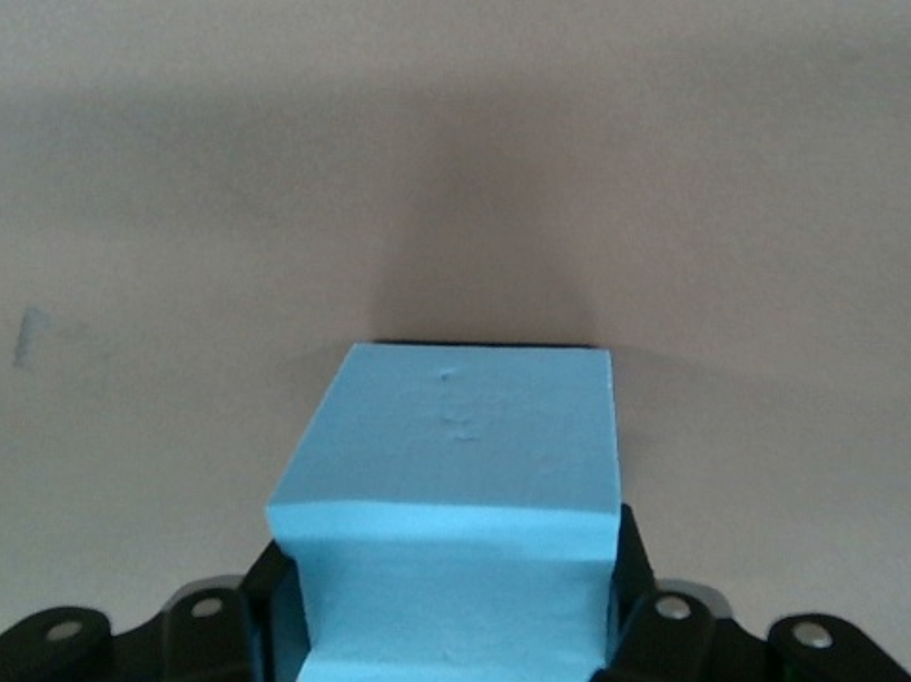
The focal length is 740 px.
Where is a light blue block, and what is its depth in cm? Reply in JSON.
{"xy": [445, 507], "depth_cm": 12.5}
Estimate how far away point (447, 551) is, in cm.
12.8
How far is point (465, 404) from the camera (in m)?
0.152
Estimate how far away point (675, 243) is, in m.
0.165
